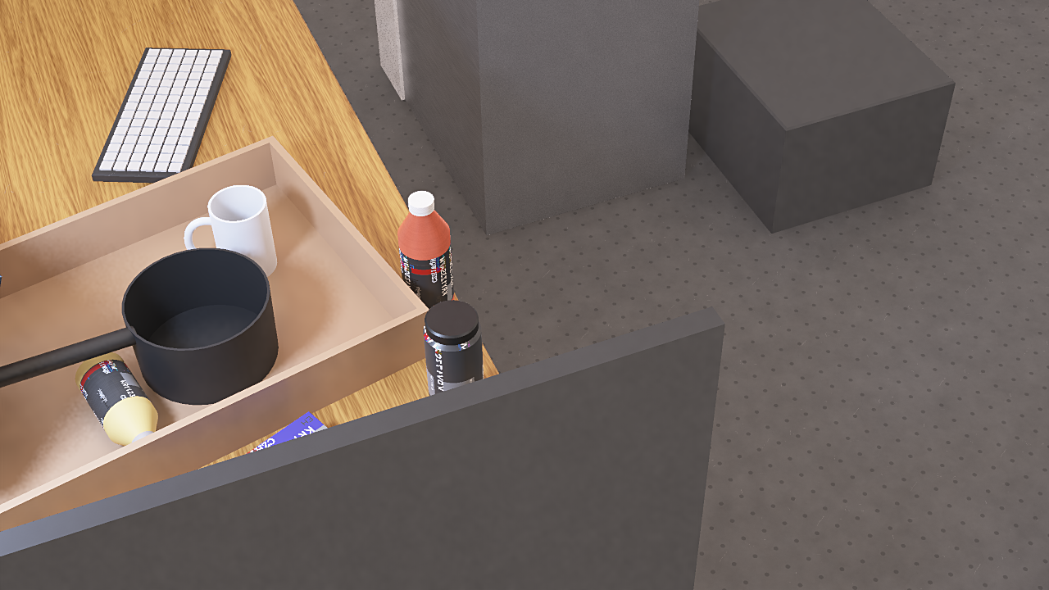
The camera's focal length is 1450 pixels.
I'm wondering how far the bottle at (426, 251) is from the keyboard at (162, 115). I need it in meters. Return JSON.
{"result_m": 0.57}
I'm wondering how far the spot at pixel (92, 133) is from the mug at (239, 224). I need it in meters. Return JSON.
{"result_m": 0.42}
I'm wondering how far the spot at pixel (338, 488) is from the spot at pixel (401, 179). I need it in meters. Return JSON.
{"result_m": 2.14}
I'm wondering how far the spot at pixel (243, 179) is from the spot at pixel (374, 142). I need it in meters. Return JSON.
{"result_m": 1.29}
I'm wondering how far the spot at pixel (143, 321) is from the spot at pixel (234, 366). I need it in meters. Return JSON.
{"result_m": 0.15}
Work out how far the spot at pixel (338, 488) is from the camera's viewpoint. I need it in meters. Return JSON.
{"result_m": 1.02}
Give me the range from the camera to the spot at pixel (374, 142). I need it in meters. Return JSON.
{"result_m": 3.20}
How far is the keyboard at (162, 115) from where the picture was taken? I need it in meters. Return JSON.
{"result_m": 2.06}
